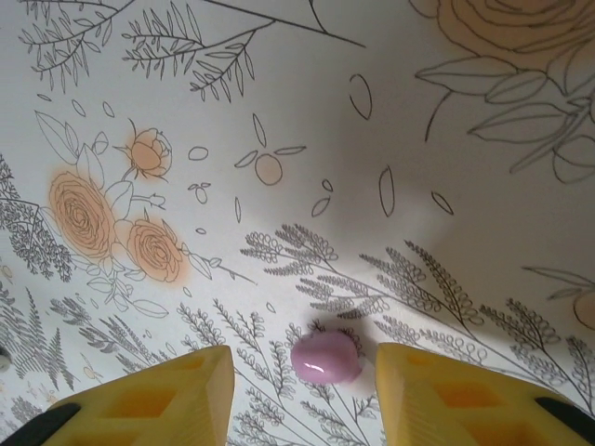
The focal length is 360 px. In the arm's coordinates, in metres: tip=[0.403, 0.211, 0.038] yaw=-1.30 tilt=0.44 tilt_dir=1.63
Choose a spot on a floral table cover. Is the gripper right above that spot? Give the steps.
Floral table cover: at (279, 111)
Spot straight below the gripper: (336, 310)
Offset right in the picture ≈ -0.016 m
Offset up in the picture ≈ 0.061 m
Picture right, in the arm's axes = (cos(yaw), sin(yaw)) = (cos(-1.30), sin(-1.30)) = (0.267, -0.964)
Picture up, in the arm's axes = (-sin(yaw), cos(yaw)) = (0.964, 0.267)
Move = offset right * picture right + offset up * picture up = -0.016 * (0.267, -0.964) + 0.061 * (0.964, 0.267) = (0.055, 0.032) m
Goal = tip + move = (0.403, 0.211) + (0.055, 0.032) = (0.458, 0.243) m
Distance to move = sqrt(0.055^2 + 0.032^2) = 0.064 m
Lined up (within 0.02 m)? 0.064 >= 0.02, so no
